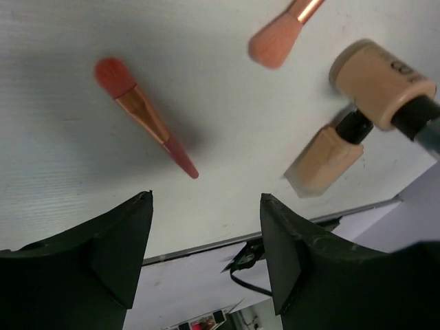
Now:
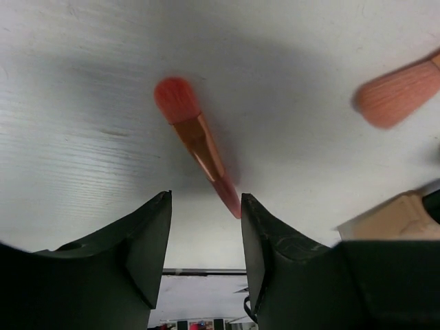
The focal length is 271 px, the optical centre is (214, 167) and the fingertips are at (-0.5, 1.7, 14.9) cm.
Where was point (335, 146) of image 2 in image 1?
[251, 94]
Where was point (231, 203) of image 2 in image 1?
[186, 165]
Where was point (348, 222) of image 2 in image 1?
[291, 167]
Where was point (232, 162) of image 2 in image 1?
[176, 126]
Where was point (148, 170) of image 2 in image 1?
[107, 150]
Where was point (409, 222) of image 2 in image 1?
[330, 149]
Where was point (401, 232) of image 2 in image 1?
[327, 160]
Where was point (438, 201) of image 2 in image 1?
[347, 125]
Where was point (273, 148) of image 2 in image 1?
[204, 106]
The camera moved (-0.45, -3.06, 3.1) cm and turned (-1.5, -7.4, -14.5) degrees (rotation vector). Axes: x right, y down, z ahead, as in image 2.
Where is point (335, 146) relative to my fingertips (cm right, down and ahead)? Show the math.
Same point in image 1: (251, 94)
Lens distortion: small
With the camera's turn undone = (251, 94) rotated by (1.5, 7.4, 14.5) degrees = (306, 101)
Parallax in y = 101 - 146 = -45 px
Pixels from centre = 101 - 167 = -66 px
Depth = (focal length · move down - pixels from centre · move ahead) / parallax = (271 · (-3.06) - (-66) · 3.1) / (-45) = (-829.26 - (-204.6)) / (-45) = -624.66 / (-45) = 13.9 cm
Right of the camera = (x - centre x) · depth / focal length = (335 - 214) · 13.9 / 271 = 6.2 cm
Down from the camera = (y - centre y) · depth / focal length = (146 - 167) · 13.9 / 271 = -1.1 cm
From the fingertips = (right, down, depth) - fingertips = (6.2, -1.1, 13.9) - (-0.5, 1.7, 14.9) = (6.7, -2.8, -1.0) cm
Between the fingers? no
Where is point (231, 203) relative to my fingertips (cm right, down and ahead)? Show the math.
Same point in image 1: (186, 165)
Lens distortion: small
With the camera's turn undone = (186, 165) rotated by (1.5, 7.4, 14.5) degrees = (223, 155)
Parallax in y = 155 - 203 = -48 px
Pixels from centre = 155 - 167 = -12 px
Depth = (focal length · move down - pixels from centre · move ahead) / parallax = (271 · (-3.06) - (-12) · 3.1) / (-48) = (-829.26 - (-37.2)) / (-48) = -792.06 / (-48) = 16.5 cm
Right of the camera = (x - centre x) · depth / focal length = (231 - 214) · 16.5 / 271 = 1.0 cm
Down from the camera = (y - centre y) · depth / focal length = (203 - 167) · 16.5 / 271 = 2.2 cm
From the fingertips = (right, down, depth) - fingertips = (1.0, 2.2, 16.5) - (-0.5, 1.7, 14.9) = (1.5, 0.5, 1.6) cm
Between the fingers? maybe
